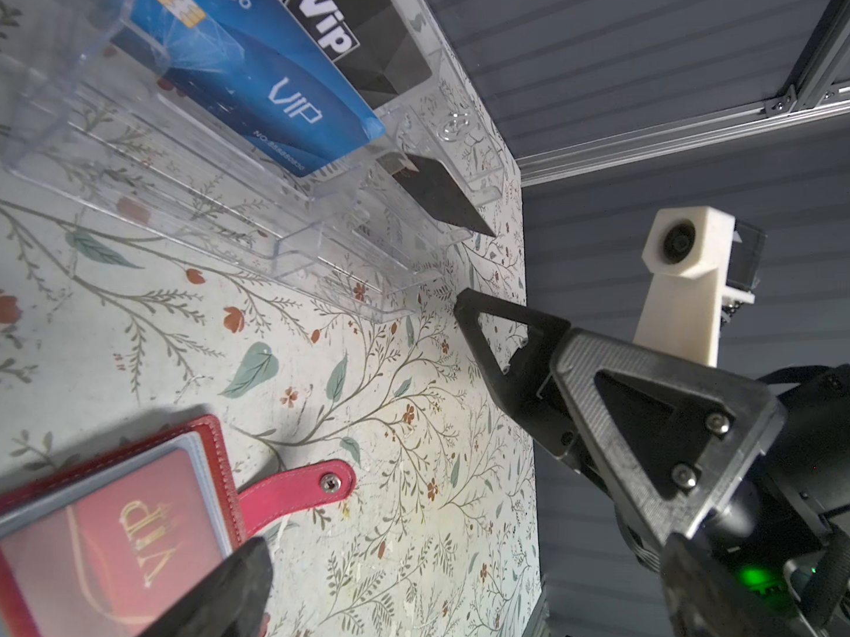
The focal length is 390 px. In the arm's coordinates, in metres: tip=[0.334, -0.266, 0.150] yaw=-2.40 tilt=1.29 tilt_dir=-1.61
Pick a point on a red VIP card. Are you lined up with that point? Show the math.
Red VIP card: at (84, 576)
Spot straight below the gripper: (156, 523)
Offset right in the image ≈ -0.017 m
Offset up in the image ≈ -0.011 m
Image right, in the arm's axes = (cos(yaw), sin(yaw)) = (cos(-2.40), sin(-2.40)) = (-0.737, -0.675)
Image up, in the arm's axes = (-sin(yaw), cos(yaw)) = (0.675, -0.737)
Move = offset right · image right + offset up · image up = -0.017 · (-0.737, -0.675) + (-0.011) · (0.675, -0.737) = (0.005, 0.020) m
Goal = tip + move = (0.334, -0.266) + (0.005, 0.020) = (0.339, -0.246) m
Distance to move = √(0.005² + 0.020²) = 0.021 m
Lined up (within 0.02 m)? 0.021 ≥ 0.02, so no
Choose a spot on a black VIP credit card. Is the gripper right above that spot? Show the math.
Black VIP credit card: at (348, 17)
Spot straight below the gripper: (156, 523)
Offset right in the image ≈ -0.010 m, after correcting for the viewing angle (in raw pixels, the point is right of the landing spot)
Offset up in the image ≈ 0.171 m
Image right, in the arm's axes = (cos(yaw), sin(yaw)) = (cos(-2.40), sin(-2.40)) = (-0.737, -0.675)
Image up, in the arm's axes = (-sin(yaw), cos(yaw)) = (0.675, -0.737)
Move = offset right · image right + offset up · image up = -0.010 · (-0.737, -0.675) + 0.171 · (0.675, -0.737) = (0.123, -0.119) m
Goal = tip + move = (0.334, -0.266) + (0.123, -0.119) = (0.457, -0.385) m
Distance to move = √(0.123² + (-0.119)²) = 0.171 m
Lined up (within 0.02 m)? 0.171 ≥ 0.02, so no
